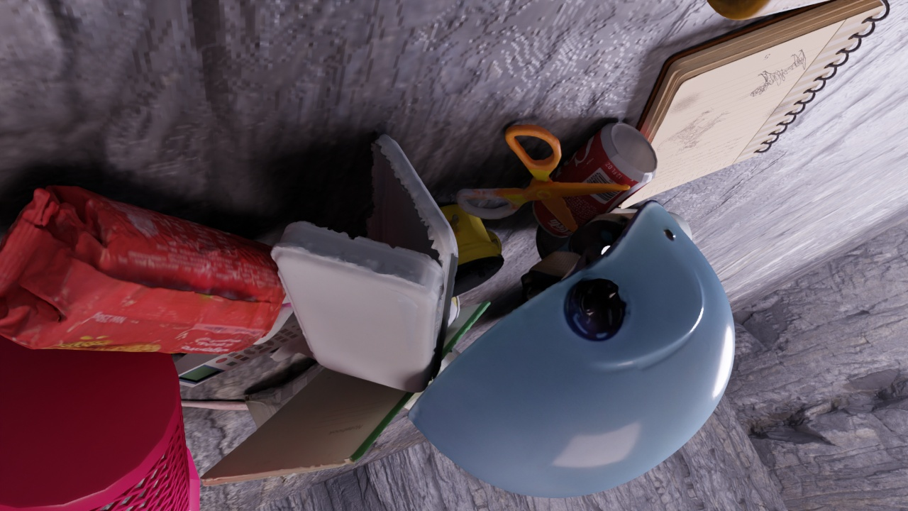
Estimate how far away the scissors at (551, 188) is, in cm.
47.1
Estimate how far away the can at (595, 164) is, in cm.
50.9
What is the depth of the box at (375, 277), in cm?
43.4
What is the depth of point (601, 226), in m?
0.65
